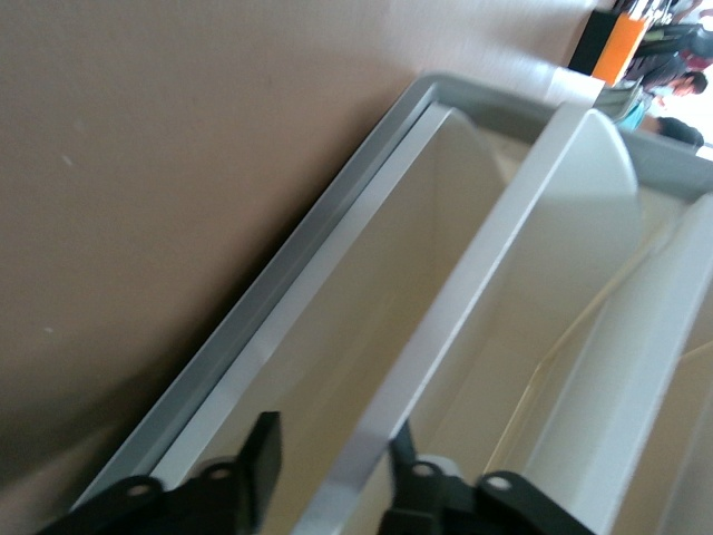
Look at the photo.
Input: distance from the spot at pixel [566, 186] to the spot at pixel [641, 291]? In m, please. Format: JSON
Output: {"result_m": 0.061}
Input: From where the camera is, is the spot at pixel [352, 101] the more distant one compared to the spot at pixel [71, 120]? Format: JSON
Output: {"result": true}
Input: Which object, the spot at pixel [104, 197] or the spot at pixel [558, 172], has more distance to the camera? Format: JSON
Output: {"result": "spot at pixel [558, 172]"}
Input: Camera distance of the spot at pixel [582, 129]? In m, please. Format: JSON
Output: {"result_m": 0.189}
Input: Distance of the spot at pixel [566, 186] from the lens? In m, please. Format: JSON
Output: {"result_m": 0.215}
